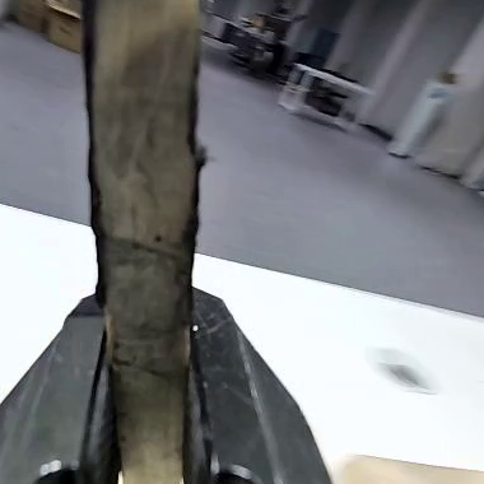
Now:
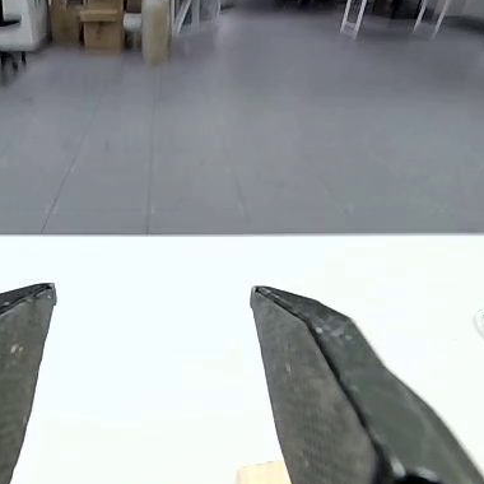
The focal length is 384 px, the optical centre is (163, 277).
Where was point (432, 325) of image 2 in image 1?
[348, 352]
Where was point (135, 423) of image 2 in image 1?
hidden
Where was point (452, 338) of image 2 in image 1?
[361, 364]
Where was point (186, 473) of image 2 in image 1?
hidden
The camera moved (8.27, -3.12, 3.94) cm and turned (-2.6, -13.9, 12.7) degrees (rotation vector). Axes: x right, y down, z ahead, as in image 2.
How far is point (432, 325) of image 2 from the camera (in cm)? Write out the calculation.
Match in image 1: (348, 352)
Lens distortion: small
Without the rotation = (348, 352) rotated by (2.6, 13.9, -12.7) degrees = (492, 285)
Parallax in x = 492 - 432 = 60 px
Pixels from centre = 492 - 163 = 329 px
Depth = (focal length * move right - pixels from centre * move ahead) / parallax = (384 * 8.27 - 329 * 3.94) / 60 = (3175.68 - 1296.26) / 60 = 1879.42 / 60 = 31.3 cm
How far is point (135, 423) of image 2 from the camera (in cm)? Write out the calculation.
Match in image 1: hidden, so can't triangulate
Depth by eye ≈ 24.2 cm
